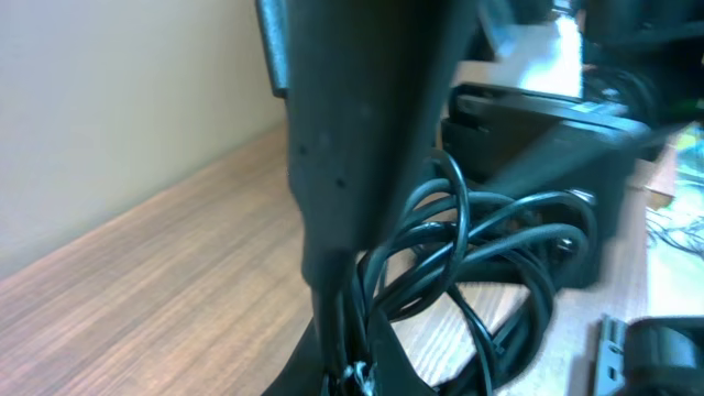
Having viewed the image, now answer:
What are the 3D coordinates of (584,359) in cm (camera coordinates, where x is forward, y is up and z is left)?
(44.1, -20.1, -29.0)

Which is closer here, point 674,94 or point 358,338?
point 358,338

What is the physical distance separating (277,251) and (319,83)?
1.786ft

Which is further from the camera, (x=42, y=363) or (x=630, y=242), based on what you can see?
(x=630, y=242)

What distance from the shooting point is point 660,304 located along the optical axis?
0.539 meters

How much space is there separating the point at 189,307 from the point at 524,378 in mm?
440

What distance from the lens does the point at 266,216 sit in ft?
2.096

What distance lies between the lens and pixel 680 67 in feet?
0.633

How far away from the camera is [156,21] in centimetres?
58.1

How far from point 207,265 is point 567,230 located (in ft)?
1.715

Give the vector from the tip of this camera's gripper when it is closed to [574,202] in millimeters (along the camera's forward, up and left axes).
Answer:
(39, 32, -85)

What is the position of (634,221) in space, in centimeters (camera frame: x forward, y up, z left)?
(64.4, -4.2, -51.4)

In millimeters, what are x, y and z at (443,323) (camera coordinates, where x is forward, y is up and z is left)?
(478, -168, -123)

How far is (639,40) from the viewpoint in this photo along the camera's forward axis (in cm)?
17.6

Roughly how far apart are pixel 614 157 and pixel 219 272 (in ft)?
1.712

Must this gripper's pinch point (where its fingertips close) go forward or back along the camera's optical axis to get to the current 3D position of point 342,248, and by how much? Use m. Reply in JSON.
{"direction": "back", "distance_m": 0.031}

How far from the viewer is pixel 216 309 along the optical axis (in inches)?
19.19

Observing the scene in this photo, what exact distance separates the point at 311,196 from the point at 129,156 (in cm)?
68.7

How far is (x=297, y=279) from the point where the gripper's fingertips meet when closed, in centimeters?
45.1

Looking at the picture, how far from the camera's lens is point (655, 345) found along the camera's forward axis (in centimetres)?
29.5

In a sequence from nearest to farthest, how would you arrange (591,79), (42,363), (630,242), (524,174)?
(524,174), (591,79), (42,363), (630,242)

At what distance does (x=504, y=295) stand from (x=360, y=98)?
536 millimetres

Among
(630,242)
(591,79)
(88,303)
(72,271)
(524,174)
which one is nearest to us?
(524,174)

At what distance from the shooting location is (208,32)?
0.664 metres

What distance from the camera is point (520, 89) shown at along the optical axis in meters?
0.172

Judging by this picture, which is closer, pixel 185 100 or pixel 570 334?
pixel 570 334

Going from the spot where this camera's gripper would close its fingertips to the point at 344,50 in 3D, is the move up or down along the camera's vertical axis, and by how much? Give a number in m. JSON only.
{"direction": "up", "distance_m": 0.053}
